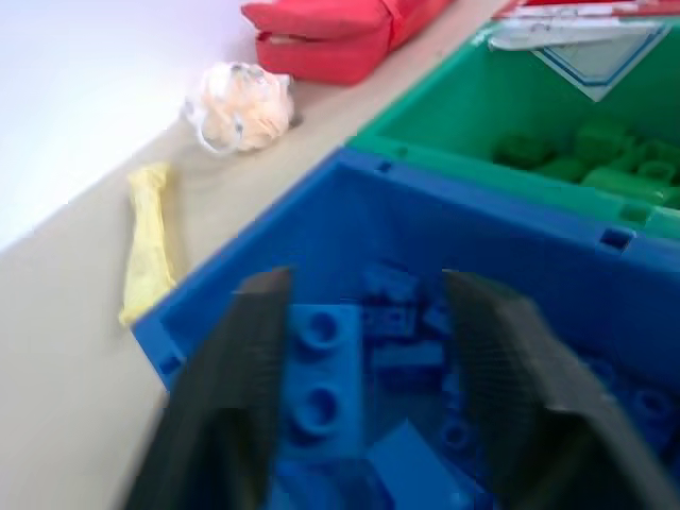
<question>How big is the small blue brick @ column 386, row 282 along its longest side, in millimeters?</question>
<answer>29 millimeters</answer>
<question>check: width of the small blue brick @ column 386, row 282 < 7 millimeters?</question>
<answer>no</answer>
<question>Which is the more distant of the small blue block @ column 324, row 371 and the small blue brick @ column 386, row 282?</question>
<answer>the small blue brick</answer>
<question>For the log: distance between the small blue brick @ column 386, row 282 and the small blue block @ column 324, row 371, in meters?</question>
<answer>0.125 meters</answer>
